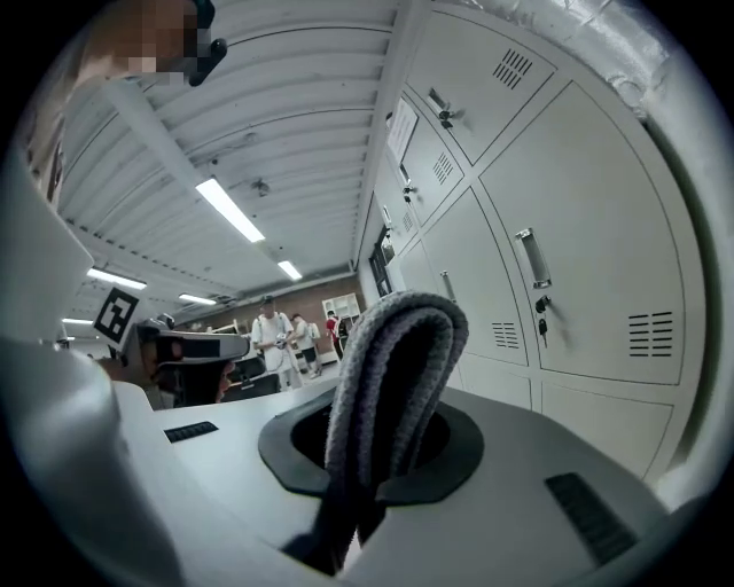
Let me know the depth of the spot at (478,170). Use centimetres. 28.9 centimetres
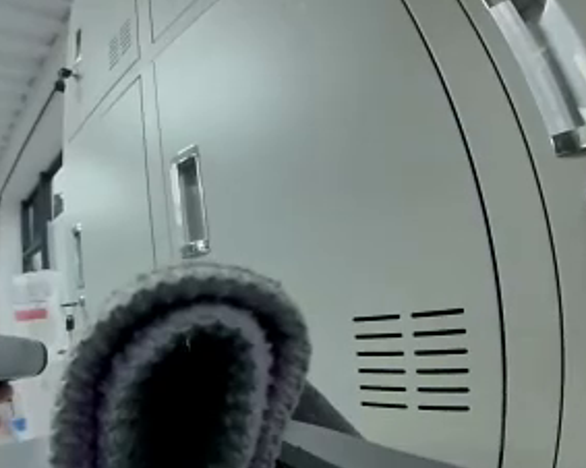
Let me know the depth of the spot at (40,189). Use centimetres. 282.9 centimetres
